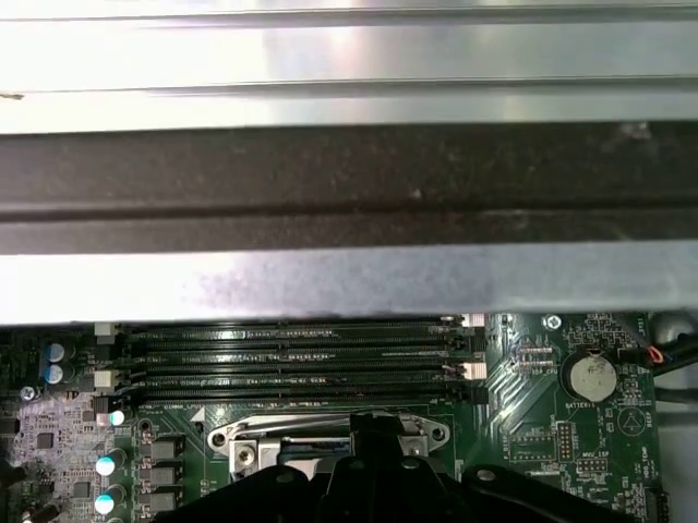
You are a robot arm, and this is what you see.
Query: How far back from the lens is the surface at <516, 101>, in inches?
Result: 8.6 in.
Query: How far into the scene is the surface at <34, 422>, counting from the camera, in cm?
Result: 18.4 cm.
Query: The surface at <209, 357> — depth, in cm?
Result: 18.6 cm.
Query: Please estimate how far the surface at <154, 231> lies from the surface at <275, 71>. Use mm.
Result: 206 mm.
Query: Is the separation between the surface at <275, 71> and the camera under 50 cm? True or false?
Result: True.
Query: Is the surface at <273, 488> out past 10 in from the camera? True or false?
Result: False.
